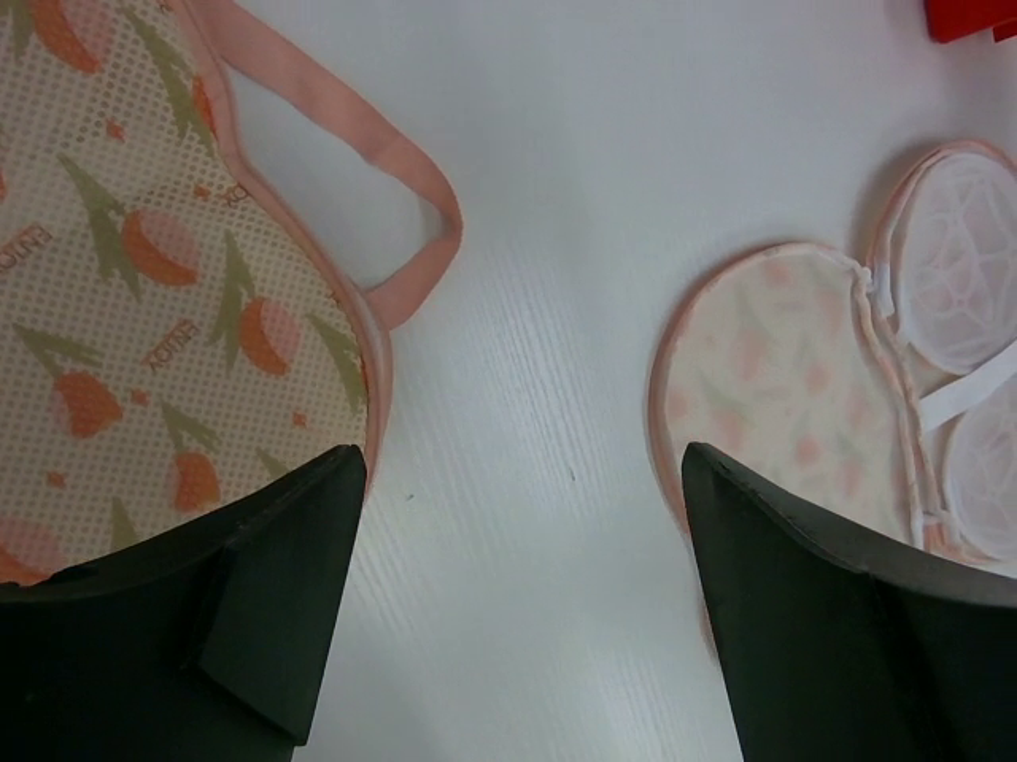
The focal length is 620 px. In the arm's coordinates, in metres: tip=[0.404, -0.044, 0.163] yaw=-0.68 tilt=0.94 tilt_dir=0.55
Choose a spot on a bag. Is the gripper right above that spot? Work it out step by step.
Bag: pixel (193, 350)
Going straight down, the gripper lands at: (391, 423)
Error right in the image ≈ -0.079 m
Error up in the image ≈ 0.030 m
Image right, in the arm's axes = (cos(yaw), sin(yaw)) = (cos(-0.68), sin(-0.68)) = (0.778, -0.629)
Image up, in the arm's axes = (-sin(yaw), cos(yaw)) = (0.629, 0.778)
Move = error right × image right + error up × image up = -0.079 × (0.778, -0.629) + 0.030 × (0.629, 0.778) = (-0.043, 0.073) m
Target = tip + move = (0.404, -0.044) + (-0.043, 0.073) = (0.361, 0.029) m
Distance to move = √((-0.043)² + 0.073²) = 0.085 m
Lined up (within 0.02 m)? 0.085 ≥ 0.02, so no
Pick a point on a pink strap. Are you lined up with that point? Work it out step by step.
Pink strap: pixel (245, 40)
Going straight down, the gripper lands at: (391, 423)
Error right in the image ≈ -0.061 m
Error up in the image ≈ 0.153 m
Image right, in the arm's axes = (cos(yaw), sin(yaw)) = (cos(-0.68), sin(-0.68)) = (0.778, -0.629)
Image up, in the arm's axes = (-sin(yaw), cos(yaw)) = (0.629, 0.778)
Move = error right × image right + error up × image up = -0.061 × (0.778, -0.629) + 0.153 × (0.629, 0.778) = (0.049, 0.157) m
Target = tip + move = (0.404, -0.044) + (0.049, 0.157) = (0.453, 0.113) m
Distance to move = √(0.049² + 0.157²) = 0.164 m
Lined up (within 0.02 m)? 0.164 ≥ 0.02, so no
